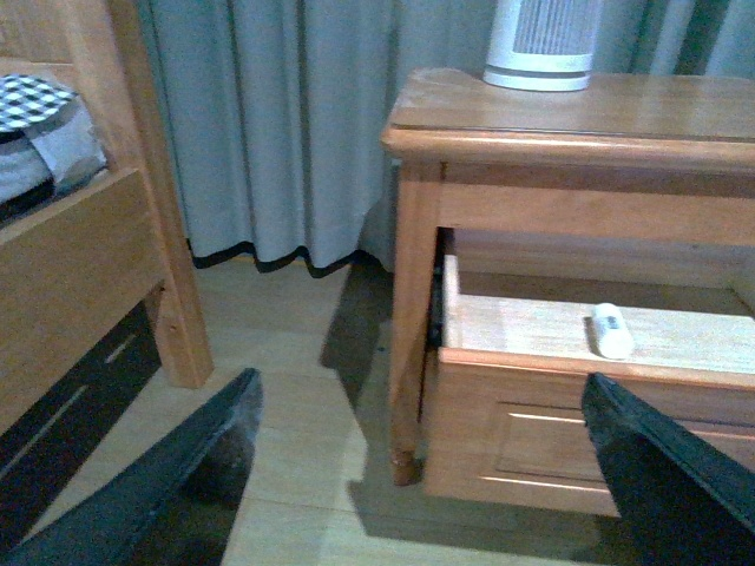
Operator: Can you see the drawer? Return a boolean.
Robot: True
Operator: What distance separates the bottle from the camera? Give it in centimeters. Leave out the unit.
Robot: 46.5
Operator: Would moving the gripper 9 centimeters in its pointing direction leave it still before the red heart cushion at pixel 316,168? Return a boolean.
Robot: Red heart cushion not visible.
